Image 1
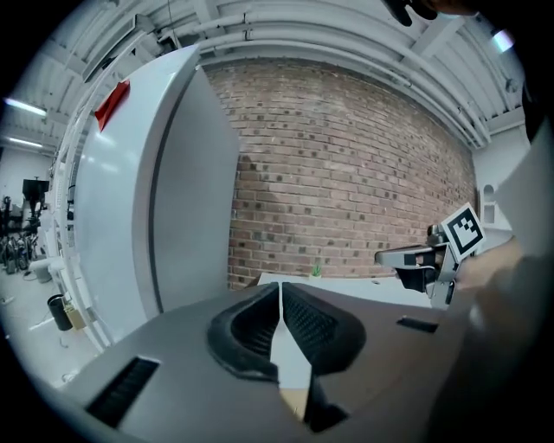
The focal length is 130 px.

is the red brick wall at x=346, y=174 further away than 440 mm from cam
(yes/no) yes
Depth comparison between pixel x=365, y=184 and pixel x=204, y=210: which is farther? pixel x=365, y=184
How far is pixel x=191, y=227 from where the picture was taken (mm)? 349 mm
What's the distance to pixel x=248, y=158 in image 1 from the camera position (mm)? 744 mm
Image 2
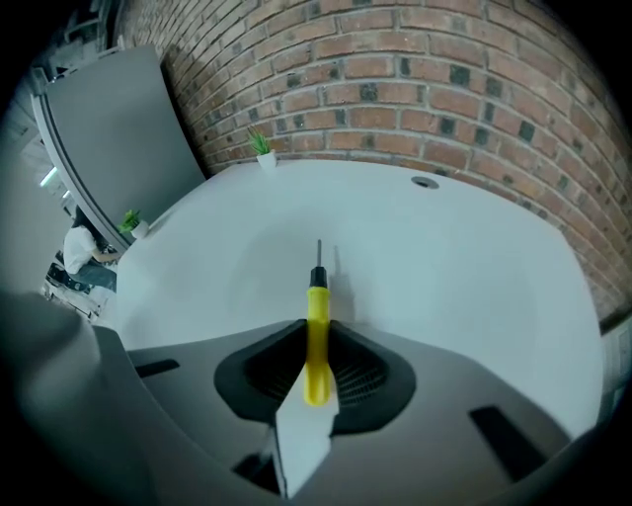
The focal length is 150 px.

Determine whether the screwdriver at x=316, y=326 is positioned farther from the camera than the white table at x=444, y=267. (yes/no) no
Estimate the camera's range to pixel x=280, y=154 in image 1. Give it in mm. 740 mm
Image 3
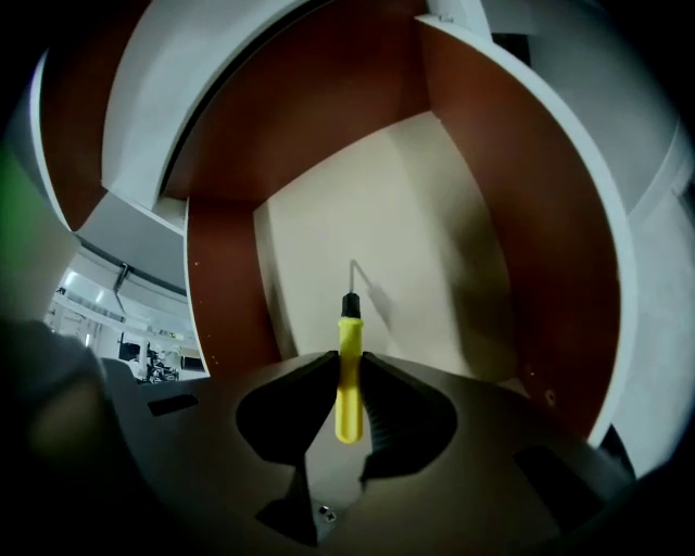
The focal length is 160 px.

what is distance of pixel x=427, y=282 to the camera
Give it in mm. 135 mm
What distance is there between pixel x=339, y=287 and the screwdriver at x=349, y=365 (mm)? 84 mm
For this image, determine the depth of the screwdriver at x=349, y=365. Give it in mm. 101 mm
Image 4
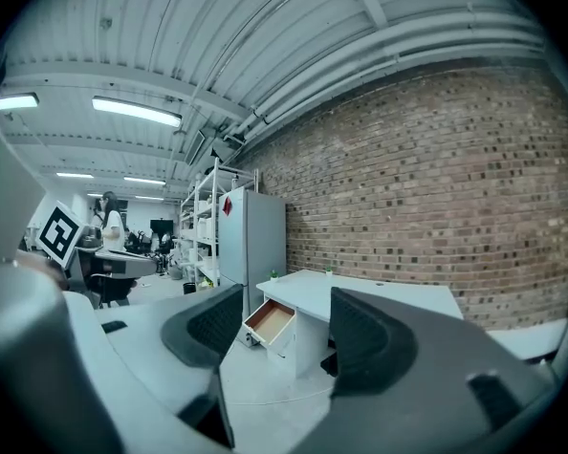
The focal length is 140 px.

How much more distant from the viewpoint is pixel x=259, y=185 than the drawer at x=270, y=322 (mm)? 1070 mm
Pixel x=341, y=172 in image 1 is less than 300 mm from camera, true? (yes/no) no
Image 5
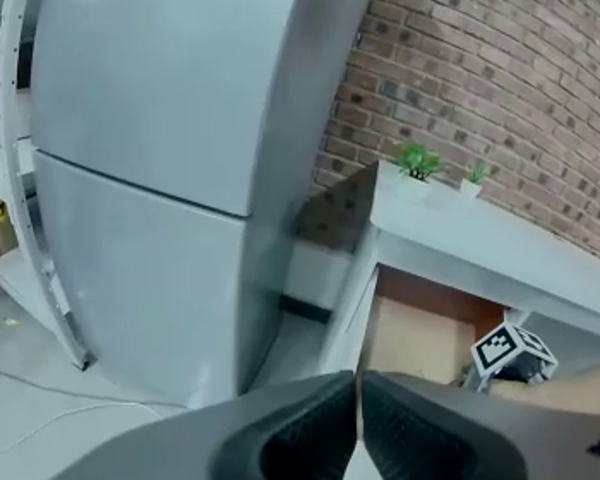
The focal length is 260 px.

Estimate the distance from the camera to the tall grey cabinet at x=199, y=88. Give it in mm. 283 mm
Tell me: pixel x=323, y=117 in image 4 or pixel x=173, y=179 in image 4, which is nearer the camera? pixel x=323, y=117 in image 4
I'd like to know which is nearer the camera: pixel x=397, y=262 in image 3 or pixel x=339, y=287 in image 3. pixel x=397, y=262 in image 3
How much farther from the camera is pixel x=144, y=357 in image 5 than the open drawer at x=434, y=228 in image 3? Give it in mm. 450 mm
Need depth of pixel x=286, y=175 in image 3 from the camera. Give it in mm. 182 mm
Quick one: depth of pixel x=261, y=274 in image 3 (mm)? 216 mm
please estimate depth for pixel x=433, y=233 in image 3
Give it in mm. 131 mm
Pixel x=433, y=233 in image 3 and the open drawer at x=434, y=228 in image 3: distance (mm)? 5 mm
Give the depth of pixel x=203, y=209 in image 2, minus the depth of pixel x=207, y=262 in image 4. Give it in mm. -1501 mm
